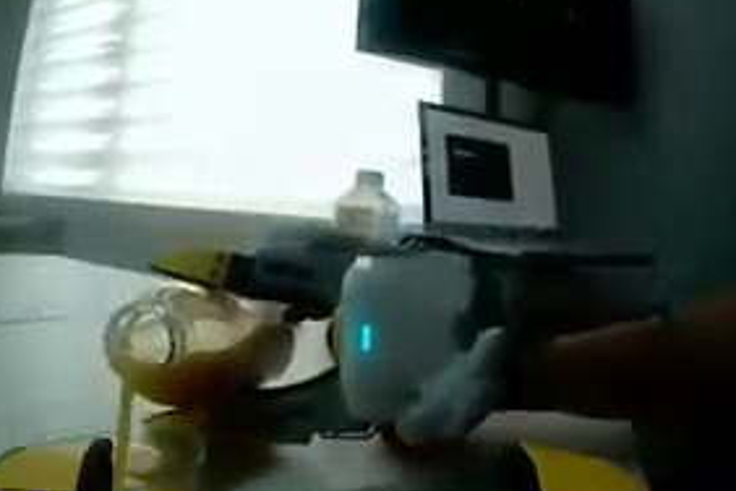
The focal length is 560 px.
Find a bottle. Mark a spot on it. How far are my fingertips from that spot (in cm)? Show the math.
Where the fingertips would meet: pixel (281, 434), depth ≈ 12.4 cm
Bottle: pixel (366, 212), depth ≈ 76.2 cm
Forward = object depth - fingertip depth = 76.2 - 12.4 = 63.8 cm
Right of the fingertips ≈ 10.5 cm
Down from the fingertips ≈ -6.1 cm
Straight-line distance = √(forward² + right² + down²) = √(63.8² + 10.5² + (-6.1)²) = 64.9 cm
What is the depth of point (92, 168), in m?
1.91
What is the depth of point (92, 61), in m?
1.97
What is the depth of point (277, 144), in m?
1.56
